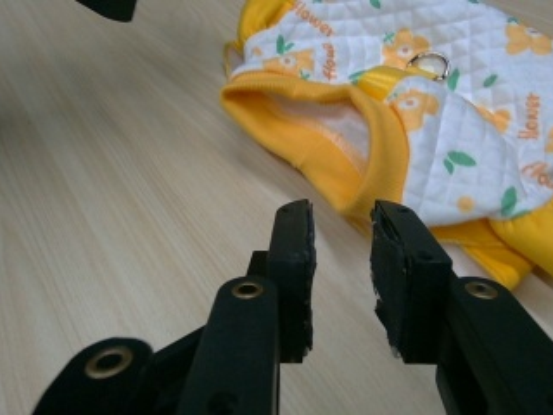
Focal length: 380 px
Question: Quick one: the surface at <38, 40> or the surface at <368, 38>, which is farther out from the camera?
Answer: the surface at <38, 40>

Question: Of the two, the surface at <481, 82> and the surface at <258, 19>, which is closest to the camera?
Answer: the surface at <481, 82>

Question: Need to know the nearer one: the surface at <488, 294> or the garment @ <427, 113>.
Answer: the surface at <488, 294>

